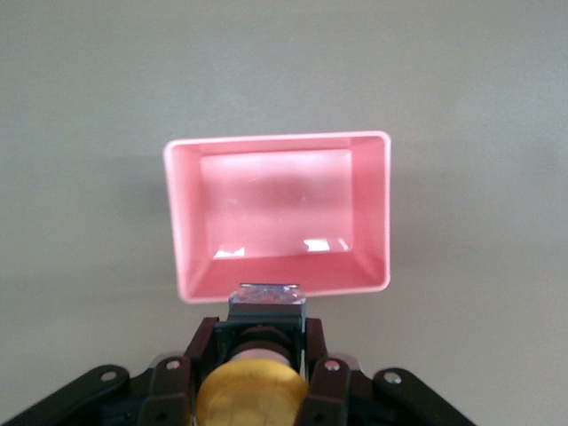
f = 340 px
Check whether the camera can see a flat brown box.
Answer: nope
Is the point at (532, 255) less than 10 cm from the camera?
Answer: nope
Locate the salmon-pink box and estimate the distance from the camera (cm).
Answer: (185, 222), 24 cm
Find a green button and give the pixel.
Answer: not in view
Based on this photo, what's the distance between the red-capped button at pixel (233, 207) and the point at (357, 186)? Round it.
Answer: not in view
